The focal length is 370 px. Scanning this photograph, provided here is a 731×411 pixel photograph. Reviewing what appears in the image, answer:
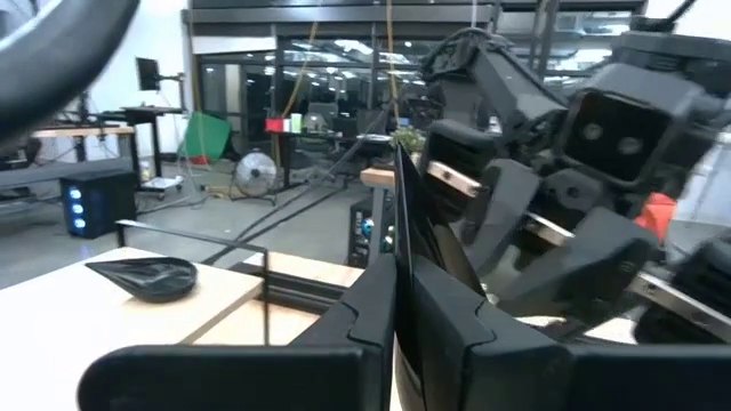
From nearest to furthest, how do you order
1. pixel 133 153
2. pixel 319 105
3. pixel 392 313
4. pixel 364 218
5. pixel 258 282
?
pixel 392 313
pixel 258 282
pixel 364 218
pixel 133 153
pixel 319 105

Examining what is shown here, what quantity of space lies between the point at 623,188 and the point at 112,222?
3703 mm

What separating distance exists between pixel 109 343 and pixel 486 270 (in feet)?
0.894

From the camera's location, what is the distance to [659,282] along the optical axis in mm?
165

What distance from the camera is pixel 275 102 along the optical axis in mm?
4668

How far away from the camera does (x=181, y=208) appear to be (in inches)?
144.28

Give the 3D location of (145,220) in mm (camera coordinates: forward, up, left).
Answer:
(3294, -106, 1993)

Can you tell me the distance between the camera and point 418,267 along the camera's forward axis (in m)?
0.094

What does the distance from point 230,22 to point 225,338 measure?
5.025 meters

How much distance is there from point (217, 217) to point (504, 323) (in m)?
3.755

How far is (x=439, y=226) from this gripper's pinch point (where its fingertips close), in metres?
0.024

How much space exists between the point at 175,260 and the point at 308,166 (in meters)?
4.221

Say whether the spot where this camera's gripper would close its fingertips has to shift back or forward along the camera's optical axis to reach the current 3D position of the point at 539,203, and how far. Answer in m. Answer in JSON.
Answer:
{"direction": "forward", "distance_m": 0.071}

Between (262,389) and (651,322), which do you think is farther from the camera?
(651,322)

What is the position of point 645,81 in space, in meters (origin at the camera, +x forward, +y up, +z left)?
(0.174, 0.061, -0.132)

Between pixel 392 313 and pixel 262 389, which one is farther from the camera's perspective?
pixel 392 313

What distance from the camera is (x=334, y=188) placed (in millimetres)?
4514

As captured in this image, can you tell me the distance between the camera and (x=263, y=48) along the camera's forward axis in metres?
4.586

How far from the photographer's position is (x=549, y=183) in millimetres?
181

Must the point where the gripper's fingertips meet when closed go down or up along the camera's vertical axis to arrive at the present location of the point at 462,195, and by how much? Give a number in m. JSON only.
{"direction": "up", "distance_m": 0.026}

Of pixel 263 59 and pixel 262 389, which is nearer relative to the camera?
pixel 262 389

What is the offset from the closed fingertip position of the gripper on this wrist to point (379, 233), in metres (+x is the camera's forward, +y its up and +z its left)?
(1.967, -0.117, -0.056)

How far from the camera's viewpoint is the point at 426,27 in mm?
4073

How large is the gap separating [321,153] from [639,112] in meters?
4.357

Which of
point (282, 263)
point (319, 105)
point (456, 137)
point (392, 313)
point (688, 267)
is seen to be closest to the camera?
point (392, 313)

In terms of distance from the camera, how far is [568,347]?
36 millimetres

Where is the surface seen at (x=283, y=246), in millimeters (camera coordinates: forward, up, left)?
(3001, -299, 681)
